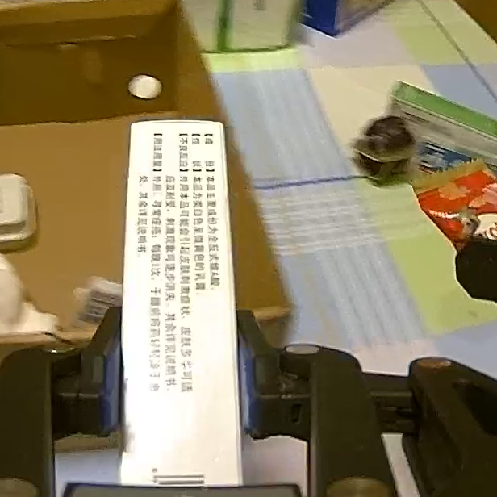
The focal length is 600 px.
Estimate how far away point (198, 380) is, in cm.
12.3
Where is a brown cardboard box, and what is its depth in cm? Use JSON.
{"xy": [18, 87], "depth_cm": 54.4}
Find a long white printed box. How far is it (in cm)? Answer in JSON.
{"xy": [183, 433], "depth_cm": 11.6}
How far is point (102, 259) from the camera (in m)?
0.456
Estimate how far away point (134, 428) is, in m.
0.117
